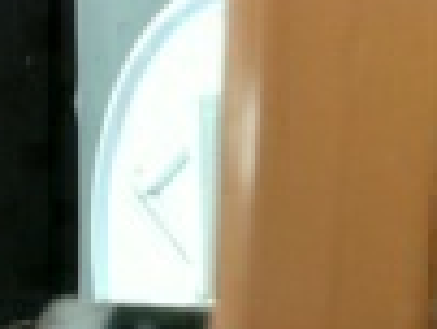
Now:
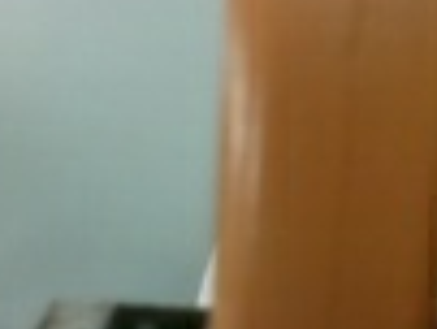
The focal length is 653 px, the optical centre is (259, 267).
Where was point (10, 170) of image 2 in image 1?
out of view
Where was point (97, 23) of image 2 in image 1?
out of view
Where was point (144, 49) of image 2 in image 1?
out of view
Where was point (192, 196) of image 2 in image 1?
out of view
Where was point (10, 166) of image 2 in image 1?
out of view
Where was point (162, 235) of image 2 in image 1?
out of view
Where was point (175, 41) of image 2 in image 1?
out of view
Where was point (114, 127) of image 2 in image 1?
out of view
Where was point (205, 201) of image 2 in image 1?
out of view
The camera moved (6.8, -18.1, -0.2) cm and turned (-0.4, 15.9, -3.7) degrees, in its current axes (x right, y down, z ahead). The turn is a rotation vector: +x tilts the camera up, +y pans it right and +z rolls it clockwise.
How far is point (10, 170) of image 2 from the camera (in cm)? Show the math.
In image 1: out of view, so can't triangulate
Estimated depth ≈ 31.1 cm
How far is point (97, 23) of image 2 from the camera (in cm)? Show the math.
In image 1: out of view, so can't triangulate
Estimated depth ≈ 27.4 cm
